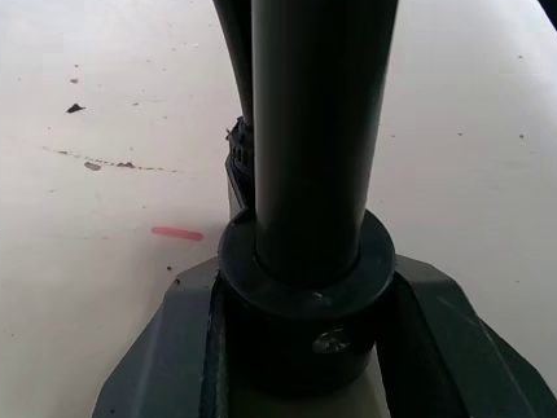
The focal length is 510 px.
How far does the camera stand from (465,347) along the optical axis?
0.066 meters

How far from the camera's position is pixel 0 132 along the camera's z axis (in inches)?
5.20

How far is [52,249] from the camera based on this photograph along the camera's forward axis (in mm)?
109

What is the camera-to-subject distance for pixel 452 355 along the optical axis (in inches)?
2.56

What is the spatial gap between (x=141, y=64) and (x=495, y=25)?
0.138 m

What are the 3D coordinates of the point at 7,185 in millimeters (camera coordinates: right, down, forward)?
(-65, -6, 120)

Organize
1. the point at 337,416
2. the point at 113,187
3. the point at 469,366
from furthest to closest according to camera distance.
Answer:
the point at 113,187, the point at 337,416, the point at 469,366

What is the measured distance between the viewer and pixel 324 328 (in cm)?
7.3

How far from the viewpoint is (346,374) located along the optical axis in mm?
84

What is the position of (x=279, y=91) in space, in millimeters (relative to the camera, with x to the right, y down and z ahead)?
(0, -14, 61)

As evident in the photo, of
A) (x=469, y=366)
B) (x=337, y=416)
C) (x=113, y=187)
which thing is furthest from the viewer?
(x=113, y=187)

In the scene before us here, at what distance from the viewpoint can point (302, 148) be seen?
6.3 centimetres

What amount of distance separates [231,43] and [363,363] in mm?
55

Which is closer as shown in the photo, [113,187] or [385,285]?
[385,285]

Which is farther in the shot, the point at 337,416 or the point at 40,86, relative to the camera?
the point at 40,86

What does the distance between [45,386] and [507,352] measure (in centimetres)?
7.5

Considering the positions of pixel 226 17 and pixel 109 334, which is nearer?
pixel 226 17

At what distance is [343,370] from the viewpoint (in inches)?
3.22

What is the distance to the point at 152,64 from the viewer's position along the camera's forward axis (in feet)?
0.525

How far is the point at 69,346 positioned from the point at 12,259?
2.6 cm

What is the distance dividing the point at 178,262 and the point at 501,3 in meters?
0.184

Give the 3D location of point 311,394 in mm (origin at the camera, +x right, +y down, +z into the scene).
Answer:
(6, 32, 89)

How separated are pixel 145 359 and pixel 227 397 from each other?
19 millimetres
